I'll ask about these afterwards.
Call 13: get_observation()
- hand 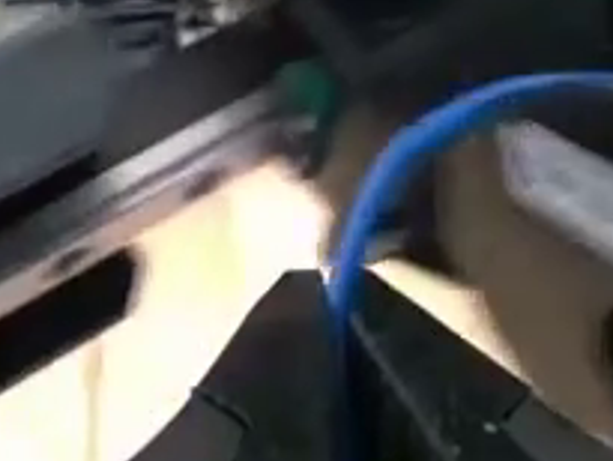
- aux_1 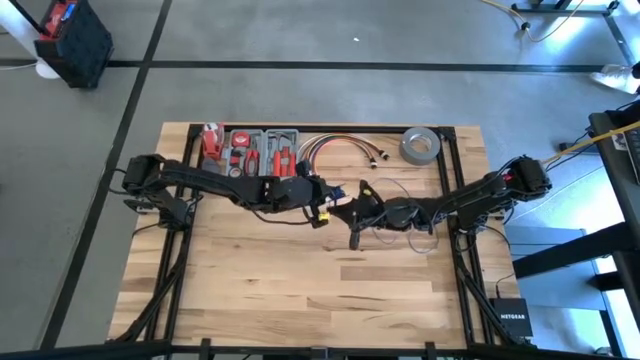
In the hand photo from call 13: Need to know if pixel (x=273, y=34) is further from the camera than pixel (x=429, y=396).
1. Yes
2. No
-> 1.
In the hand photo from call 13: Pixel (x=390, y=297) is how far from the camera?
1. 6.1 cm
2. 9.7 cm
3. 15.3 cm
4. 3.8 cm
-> 2.
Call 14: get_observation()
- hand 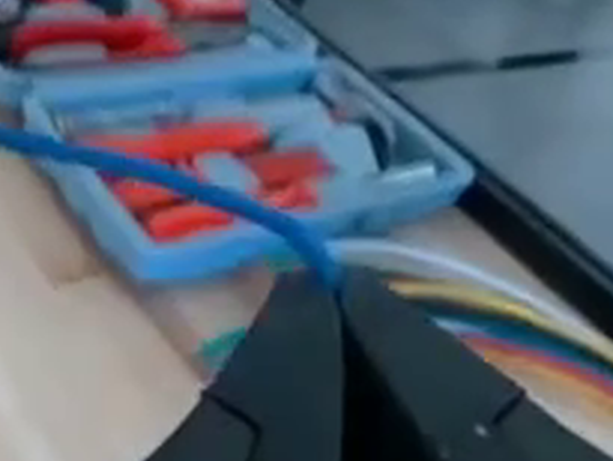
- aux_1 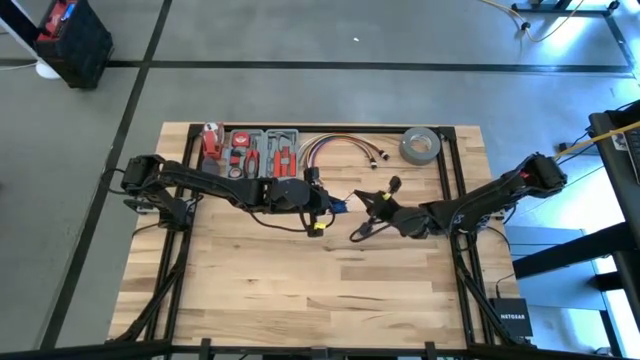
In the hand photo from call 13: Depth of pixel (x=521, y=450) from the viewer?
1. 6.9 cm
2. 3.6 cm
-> 1.
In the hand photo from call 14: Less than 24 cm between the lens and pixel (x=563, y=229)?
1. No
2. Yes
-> 1.
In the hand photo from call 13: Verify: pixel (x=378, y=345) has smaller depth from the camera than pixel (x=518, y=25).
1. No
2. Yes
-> 2.
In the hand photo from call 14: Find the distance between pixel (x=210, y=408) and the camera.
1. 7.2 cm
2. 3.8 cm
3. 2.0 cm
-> 1.
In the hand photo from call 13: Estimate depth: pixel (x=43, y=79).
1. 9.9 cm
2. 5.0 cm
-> 1.
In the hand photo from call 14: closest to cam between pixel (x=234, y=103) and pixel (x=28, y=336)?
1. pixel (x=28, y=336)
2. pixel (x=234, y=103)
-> 1.
